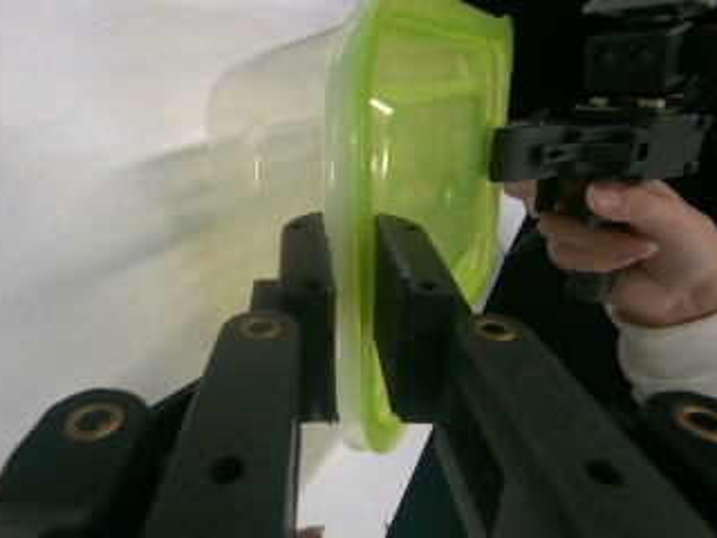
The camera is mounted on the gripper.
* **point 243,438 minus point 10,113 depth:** -53 mm
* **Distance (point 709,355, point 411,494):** 246 mm
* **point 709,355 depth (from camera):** 335 mm
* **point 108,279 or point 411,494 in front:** Point 108,279
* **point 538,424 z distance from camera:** 57 mm
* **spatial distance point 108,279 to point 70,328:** 16 mm
